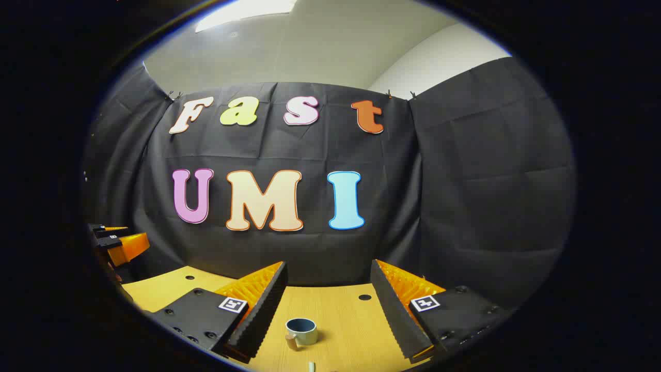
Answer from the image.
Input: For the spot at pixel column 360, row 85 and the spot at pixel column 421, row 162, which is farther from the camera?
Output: the spot at pixel column 360, row 85
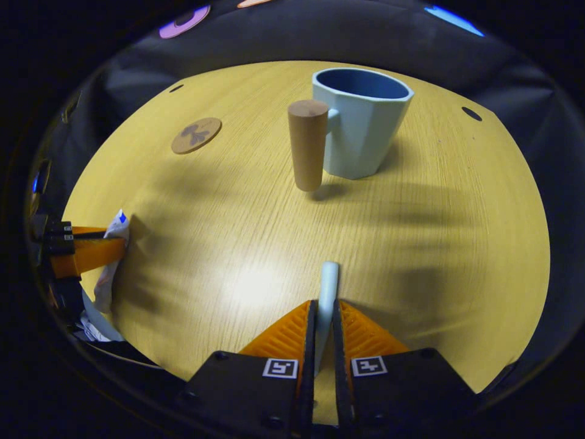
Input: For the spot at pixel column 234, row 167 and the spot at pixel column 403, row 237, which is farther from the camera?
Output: the spot at pixel column 234, row 167
